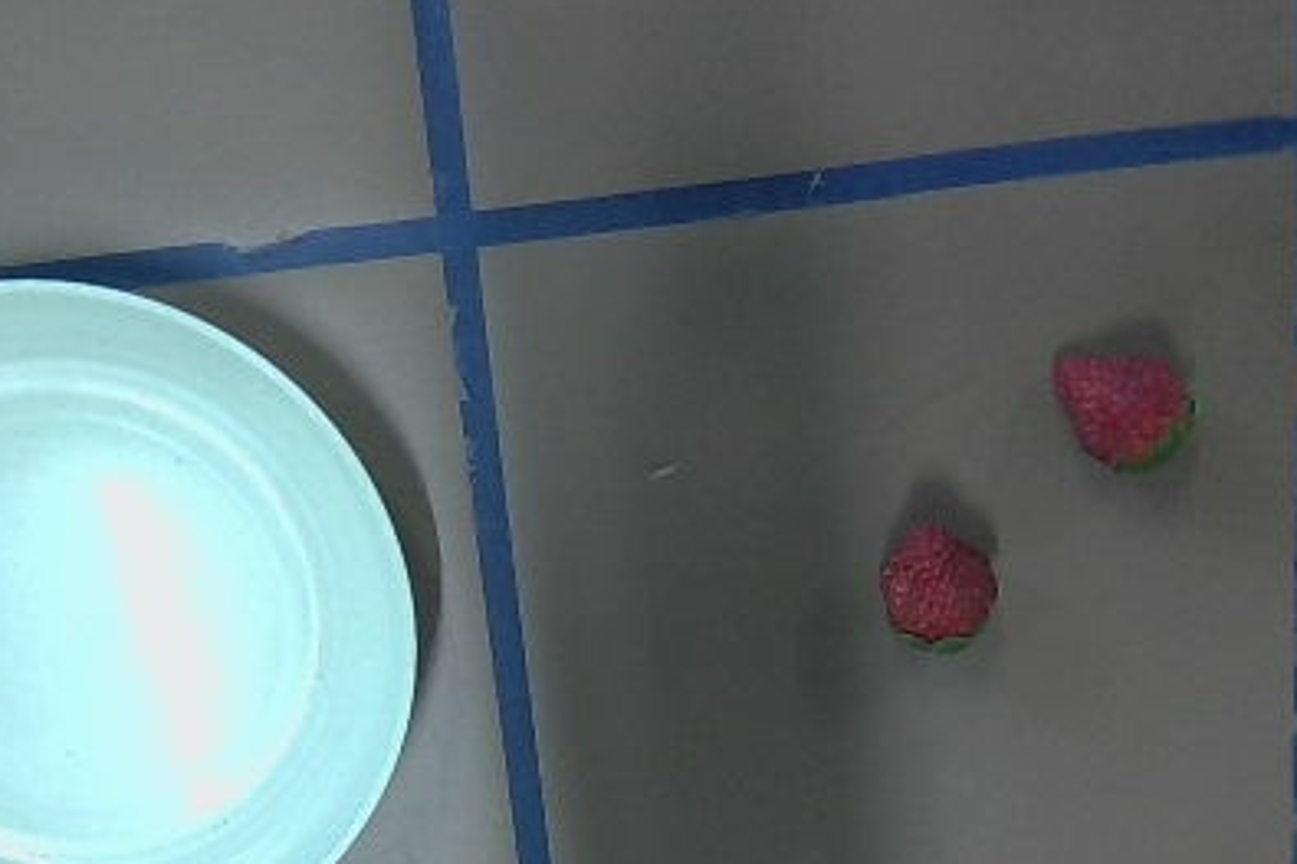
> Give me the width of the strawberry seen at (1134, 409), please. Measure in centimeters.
around 3 cm
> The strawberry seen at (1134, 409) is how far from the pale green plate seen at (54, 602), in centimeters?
around 30 cm
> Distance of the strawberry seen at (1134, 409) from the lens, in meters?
around 0.41 m
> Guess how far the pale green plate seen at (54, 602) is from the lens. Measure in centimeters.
around 44 cm
